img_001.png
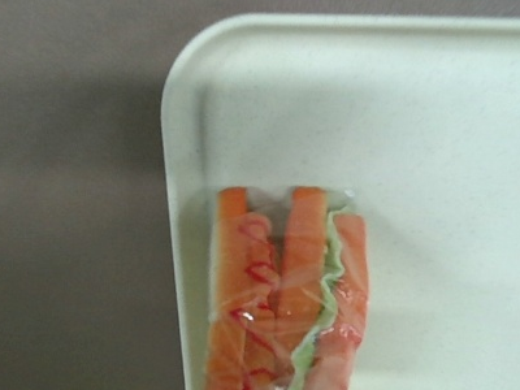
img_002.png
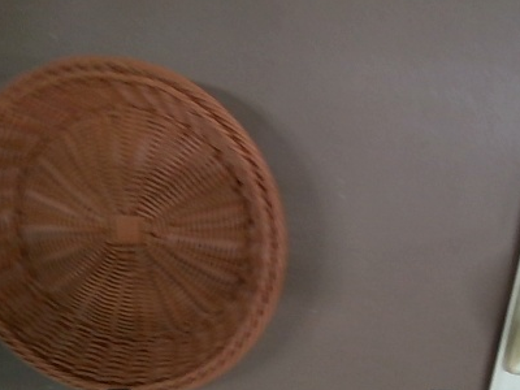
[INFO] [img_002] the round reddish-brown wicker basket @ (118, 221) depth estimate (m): 0.484
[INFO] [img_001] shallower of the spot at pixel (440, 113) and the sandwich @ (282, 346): sandwich @ (282, 346)
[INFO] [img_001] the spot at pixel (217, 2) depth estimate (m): 0.180
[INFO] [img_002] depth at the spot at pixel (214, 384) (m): 0.500
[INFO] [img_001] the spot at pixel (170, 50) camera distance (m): 0.187
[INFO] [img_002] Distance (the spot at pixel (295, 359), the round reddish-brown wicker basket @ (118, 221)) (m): 0.212
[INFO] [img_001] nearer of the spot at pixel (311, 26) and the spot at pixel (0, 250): spot at pixel (311, 26)
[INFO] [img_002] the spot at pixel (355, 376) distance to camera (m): 0.474
